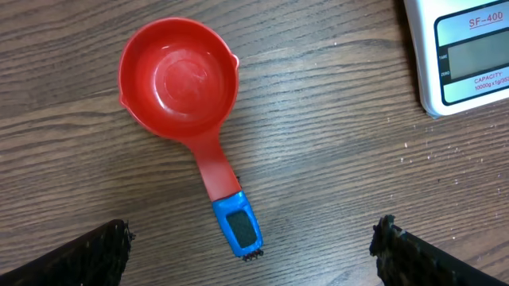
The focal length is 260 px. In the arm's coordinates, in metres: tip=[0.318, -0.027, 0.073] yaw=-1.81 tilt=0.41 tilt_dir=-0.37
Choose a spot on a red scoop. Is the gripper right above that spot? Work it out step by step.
Red scoop: pixel (179, 79)
Going straight down, the gripper lands at: (246, 187)
Error right in the picture ≈ -0.044 m
Error up in the picture ≈ 0.070 m
Picture right, in the arm's axes = (cos(yaw), sin(yaw)) = (cos(-1.81), sin(-1.81)) = (-0.237, -0.972)
Picture up, in the arm's axes = (-sin(yaw), cos(yaw)) = (0.972, -0.237)
Move = error right * picture right + error up * picture up = -0.044 * (-0.237, -0.972) + 0.070 * (0.972, -0.237) = (0.078, 0.026) m
Target = tip + move = (0.318, -0.027) + (0.078, 0.026) = (0.396, -0.001) m
Length of the move = sqrt(0.078^2 + 0.026^2) = 0.082 m
Lined up (within 0.02 m)? 0.082 >= 0.02, so no
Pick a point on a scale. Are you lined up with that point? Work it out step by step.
Scale: pixel (469, 52)
Going straight down, the gripper lands at: (246, 187)
Error right in the picture ≈ 0.139 m
Error up in the picture ≈ 0.090 m
Picture right, in the arm's axes = (cos(yaw), sin(yaw)) = (cos(-1.81), sin(-1.81)) = (-0.237, -0.972)
Picture up, in the arm's axes = (-sin(yaw), cos(yaw)) = (0.972, -0.237)
Move = error right * picture right + error up * picture up = 0.139 * (-0.237, -0.972) + 0.090 * (0.972, -0.237) = (0.055, -0.156) m
Target = tip + move = (0.318, -0.027) + (0.055, -0.156) = (0.373, -0.183) m
Length of the move = sqrt(0.055^2 + (-0.156)^2) = 0.165 m
Lined up (within 0.02 m)? 0.165 >= 0.02, so no
